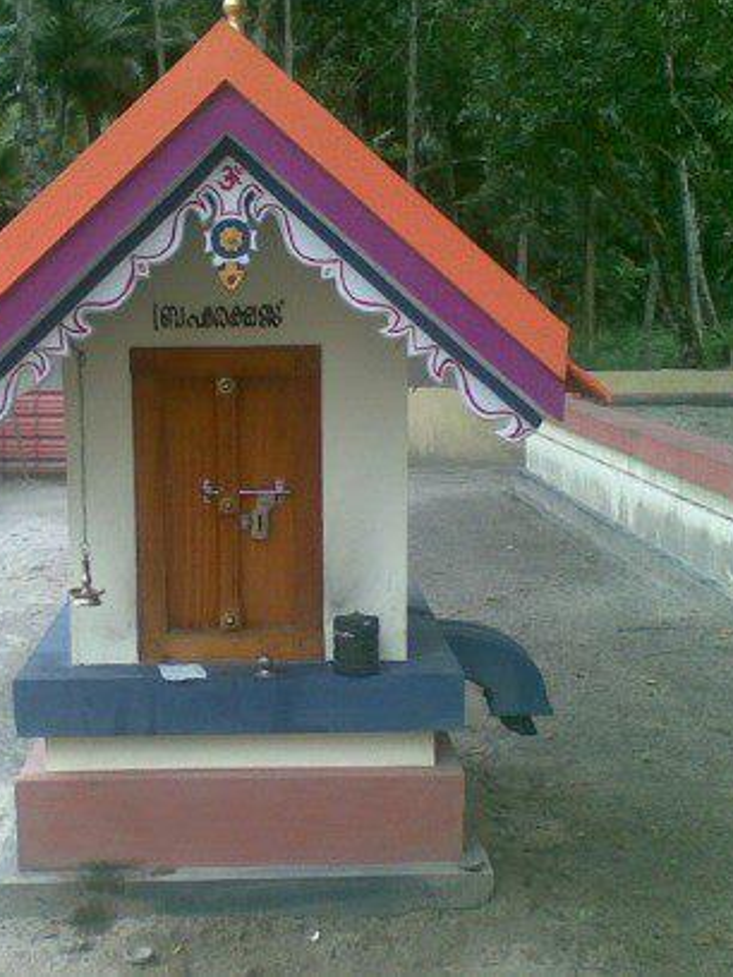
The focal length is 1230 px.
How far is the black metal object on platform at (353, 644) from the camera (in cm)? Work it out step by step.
Edge pixels: (356, 612), (356, 676)
Actual size ~ 24.0 cm
Size in pixels = 676 - 612 = 64 px
Depth = focal length * actual size / size in pixels = 1230 * 24.0 / 64 = 461.2 cm
